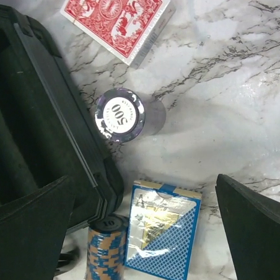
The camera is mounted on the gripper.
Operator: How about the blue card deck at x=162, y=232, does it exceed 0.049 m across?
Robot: yes
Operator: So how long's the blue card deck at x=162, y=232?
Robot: approximately 0.092 m
